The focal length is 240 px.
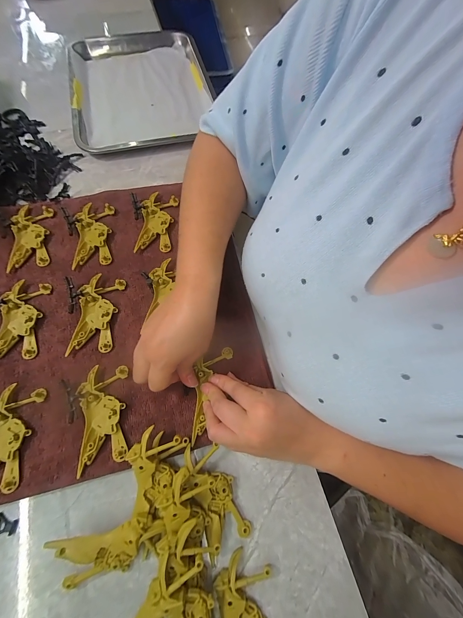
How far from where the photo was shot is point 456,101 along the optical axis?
0.428ft

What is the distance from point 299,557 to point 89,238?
45.4 centimetres

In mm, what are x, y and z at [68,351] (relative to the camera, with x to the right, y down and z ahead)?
(-193, 51, 291)

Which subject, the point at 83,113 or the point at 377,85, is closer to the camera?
the point at 377,85

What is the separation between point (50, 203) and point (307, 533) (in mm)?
540

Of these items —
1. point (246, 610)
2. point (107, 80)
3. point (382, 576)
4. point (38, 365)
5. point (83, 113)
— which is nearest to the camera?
point (246, 610)

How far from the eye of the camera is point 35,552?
9.23 inches

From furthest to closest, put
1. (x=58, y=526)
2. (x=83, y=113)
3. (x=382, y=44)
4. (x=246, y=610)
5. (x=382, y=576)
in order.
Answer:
(x=382, y=576)
(x=83, y=113)
(x=58, y=526)
(x=246, y=610)
(x=382, y=44)

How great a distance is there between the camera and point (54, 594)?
0.22 m

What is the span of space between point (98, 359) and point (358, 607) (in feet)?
1.20

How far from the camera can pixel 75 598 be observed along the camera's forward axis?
0.22 metres

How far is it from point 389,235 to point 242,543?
1.012 feet

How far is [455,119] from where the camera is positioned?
0.13 metres

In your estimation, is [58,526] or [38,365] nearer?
[58,526]

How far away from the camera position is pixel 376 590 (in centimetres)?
57.2

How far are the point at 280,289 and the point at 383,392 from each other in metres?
0.11

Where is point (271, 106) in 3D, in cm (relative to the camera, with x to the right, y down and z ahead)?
(3.7, -18.5, 22.3)

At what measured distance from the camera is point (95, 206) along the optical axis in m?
0.38

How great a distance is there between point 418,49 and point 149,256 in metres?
0.32

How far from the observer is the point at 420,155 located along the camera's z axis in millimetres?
143

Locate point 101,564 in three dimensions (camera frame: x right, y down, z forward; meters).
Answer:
(-0.119, 0.235, 0.223)

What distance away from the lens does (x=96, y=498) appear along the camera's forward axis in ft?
0.82

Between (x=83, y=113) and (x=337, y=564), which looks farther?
(x=83, y=113)
